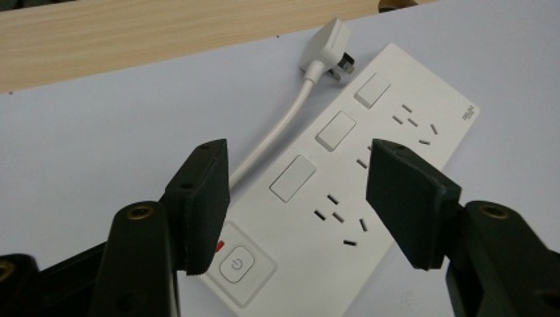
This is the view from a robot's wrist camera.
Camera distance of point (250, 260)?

15.5 cm

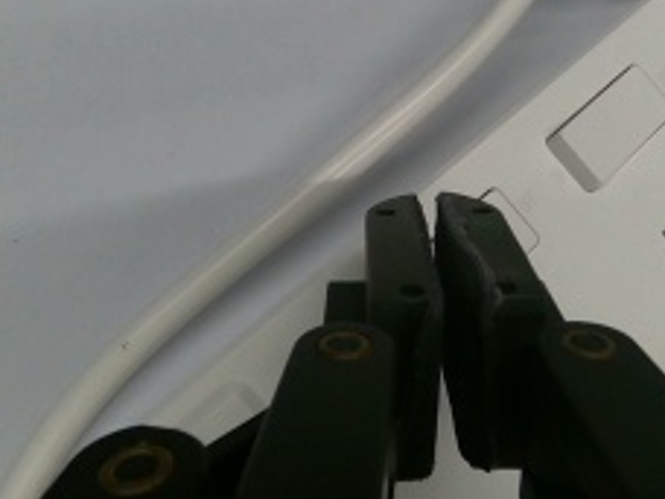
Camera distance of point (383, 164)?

14.2 cm

